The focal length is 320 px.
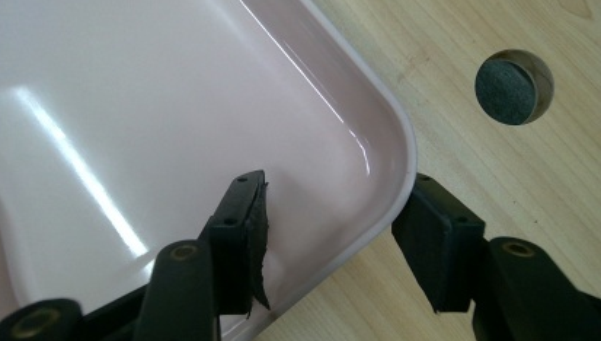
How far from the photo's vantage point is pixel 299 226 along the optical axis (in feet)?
0.557

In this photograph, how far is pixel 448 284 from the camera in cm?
7.4

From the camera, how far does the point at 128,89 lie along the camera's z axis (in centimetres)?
19.4

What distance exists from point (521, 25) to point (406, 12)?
75 millimetres

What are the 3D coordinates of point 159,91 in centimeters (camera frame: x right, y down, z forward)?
(-8.5, -4.8, 19.2)

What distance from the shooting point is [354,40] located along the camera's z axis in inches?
8.23

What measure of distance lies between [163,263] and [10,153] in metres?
0.191

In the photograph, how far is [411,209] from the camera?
0.090 meters

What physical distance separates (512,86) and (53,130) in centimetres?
29.3

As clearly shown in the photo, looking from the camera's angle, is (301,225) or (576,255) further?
(576,255)

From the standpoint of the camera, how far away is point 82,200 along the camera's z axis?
0.186 metres

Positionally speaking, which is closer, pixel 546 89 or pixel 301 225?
pixel 301 225

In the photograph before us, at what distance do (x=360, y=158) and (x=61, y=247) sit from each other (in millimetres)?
177

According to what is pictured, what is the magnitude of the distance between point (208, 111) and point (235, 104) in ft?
0.054

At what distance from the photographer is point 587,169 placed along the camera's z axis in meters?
0.196

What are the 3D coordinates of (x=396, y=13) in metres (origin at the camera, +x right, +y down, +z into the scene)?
(0.064, -0.104, 0.209)

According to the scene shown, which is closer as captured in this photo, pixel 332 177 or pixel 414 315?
pixel 332 177

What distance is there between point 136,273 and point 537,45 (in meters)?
0.285

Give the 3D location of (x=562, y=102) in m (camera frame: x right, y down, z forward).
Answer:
(0.168, -0.043, 0.200)

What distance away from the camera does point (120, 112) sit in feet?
0.631

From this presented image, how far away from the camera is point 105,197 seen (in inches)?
7.33
